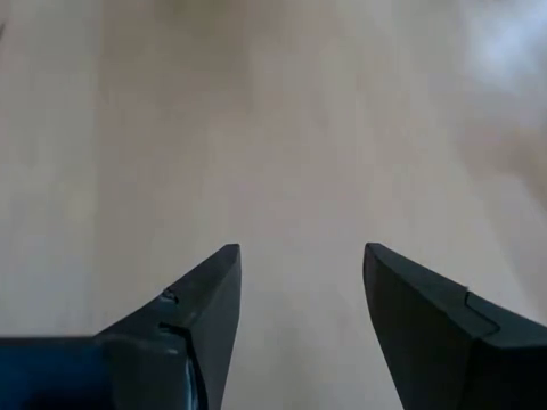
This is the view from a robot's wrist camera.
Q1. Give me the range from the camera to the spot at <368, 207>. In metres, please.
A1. Depth: 0.188 metres.

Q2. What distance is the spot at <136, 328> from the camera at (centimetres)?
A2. It's 6.1 centimetres away.

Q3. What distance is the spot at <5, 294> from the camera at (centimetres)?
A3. About 13.9 centimetres from the camera.

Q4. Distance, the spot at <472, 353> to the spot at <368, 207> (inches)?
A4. I'd say 5.2 inches.

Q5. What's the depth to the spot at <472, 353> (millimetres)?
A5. Maybe 59 millimetres.

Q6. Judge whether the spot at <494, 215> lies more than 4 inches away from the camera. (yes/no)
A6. yes

